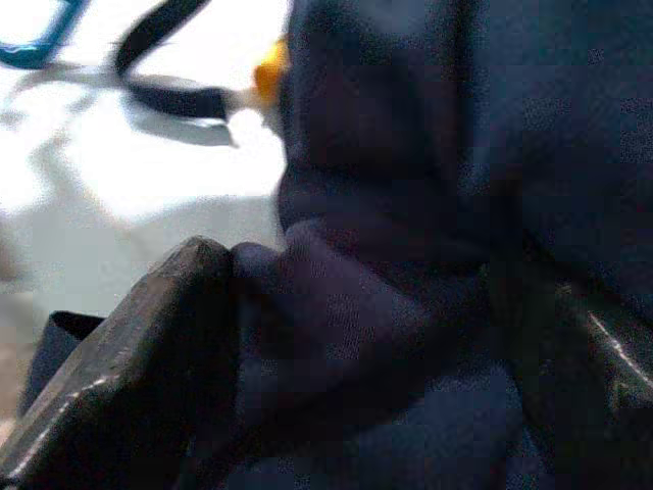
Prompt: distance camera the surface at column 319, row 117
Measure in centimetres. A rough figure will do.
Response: 9 cm

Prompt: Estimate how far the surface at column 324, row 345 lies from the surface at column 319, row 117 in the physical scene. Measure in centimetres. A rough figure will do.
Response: 5 cm

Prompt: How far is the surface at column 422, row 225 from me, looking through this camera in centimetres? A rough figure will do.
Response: 9 cm

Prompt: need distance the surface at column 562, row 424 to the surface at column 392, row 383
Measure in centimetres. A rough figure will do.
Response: 3 cm

